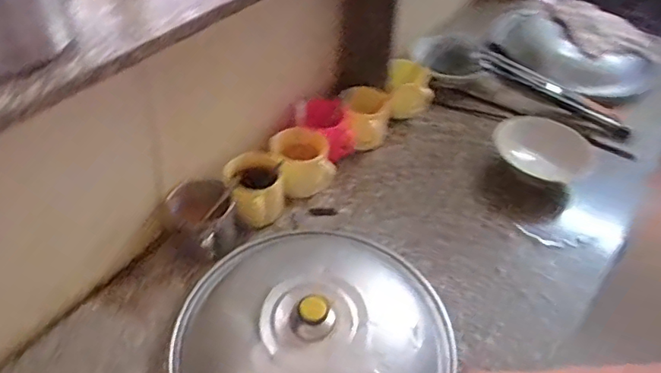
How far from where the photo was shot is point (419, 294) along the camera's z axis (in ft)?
2.793

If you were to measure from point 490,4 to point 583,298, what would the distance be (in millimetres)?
1133

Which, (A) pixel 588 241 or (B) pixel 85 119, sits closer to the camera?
(B) pixel 85 119

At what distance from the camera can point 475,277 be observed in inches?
37.05

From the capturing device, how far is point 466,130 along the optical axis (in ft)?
4.153

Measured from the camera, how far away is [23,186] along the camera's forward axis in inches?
34.44

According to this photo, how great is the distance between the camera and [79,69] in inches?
19.98

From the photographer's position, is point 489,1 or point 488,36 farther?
point 489,1

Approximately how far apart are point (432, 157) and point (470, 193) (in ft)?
0.395

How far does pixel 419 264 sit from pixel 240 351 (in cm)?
38.0

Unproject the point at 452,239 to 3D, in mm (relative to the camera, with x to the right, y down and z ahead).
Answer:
(225, 97, 989)

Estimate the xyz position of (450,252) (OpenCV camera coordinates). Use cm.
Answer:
(21.8, 11.9, 97.0)

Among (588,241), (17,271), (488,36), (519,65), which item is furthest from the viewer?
(488,36)

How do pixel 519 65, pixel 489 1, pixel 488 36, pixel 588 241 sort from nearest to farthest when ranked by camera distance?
pixel 588 241
pixel 519 65
pixel 488 36
pixel 489 1

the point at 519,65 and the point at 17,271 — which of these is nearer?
the point at 17,271

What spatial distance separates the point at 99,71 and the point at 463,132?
35.71 inches

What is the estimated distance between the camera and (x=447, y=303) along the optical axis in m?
0.887

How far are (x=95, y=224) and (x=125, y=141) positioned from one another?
0.158 metres

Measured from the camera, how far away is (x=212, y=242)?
2.756ft

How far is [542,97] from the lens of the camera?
1340 mm

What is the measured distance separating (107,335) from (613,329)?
2.633 feet

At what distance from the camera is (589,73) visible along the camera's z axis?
144.0 cm

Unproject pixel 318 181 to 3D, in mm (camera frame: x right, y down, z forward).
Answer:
(-22, -9, 1021)
